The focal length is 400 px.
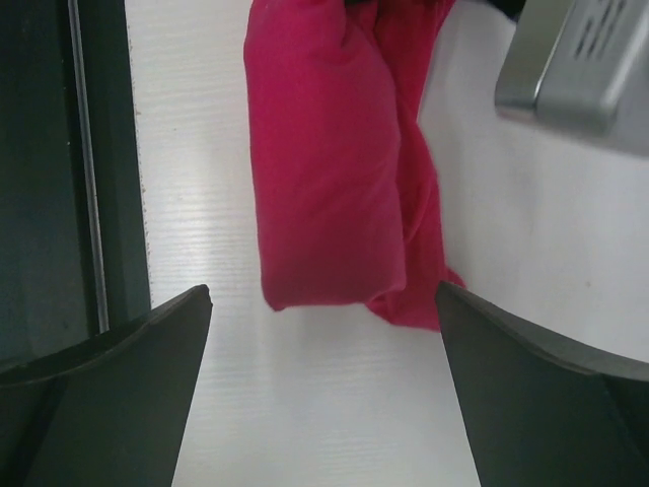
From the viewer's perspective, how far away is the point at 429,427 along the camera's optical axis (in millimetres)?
233

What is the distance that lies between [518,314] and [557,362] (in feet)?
0.540

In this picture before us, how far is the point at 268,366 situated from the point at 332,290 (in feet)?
0.314

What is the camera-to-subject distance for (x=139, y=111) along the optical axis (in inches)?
8.82

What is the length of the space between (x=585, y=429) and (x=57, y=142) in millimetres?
269

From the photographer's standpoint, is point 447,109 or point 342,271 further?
point 447,109

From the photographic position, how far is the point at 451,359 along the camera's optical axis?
0.135 metres

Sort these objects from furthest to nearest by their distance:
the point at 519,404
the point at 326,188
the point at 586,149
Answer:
the point at 586,149, the point at 326,188, the point at 519,404

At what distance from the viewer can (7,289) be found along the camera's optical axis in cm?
23.0

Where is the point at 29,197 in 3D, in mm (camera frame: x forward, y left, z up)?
(226, 171, 30)

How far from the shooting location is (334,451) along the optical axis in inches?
9.29

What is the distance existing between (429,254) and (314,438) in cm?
12.9

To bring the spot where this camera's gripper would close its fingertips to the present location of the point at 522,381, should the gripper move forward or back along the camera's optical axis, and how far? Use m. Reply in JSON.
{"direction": "back", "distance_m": 0.064}

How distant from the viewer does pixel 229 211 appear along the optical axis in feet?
0.745

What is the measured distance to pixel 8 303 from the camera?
23.1 cm

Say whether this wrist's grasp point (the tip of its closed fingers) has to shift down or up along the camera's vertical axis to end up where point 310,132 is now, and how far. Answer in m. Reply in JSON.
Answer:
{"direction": "up", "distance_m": 0.064}

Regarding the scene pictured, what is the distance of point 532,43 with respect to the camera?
7.0cm

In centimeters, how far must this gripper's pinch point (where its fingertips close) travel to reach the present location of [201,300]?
4.4

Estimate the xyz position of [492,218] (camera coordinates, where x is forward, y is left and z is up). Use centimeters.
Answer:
(22.3, -9.4, 1.7)

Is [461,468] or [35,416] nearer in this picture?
[35,416]

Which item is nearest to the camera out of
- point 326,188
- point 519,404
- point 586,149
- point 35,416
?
point 35,416

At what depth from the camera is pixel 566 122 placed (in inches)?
2.67

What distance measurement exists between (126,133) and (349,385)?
19.5 centimetres

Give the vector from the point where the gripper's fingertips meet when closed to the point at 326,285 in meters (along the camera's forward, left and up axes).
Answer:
(0.012, -0.001, 0.003)

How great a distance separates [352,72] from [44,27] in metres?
0.185

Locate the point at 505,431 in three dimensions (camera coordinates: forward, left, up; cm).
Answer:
(9.5, -4.4, -4.4)

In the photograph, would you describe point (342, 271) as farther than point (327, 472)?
No
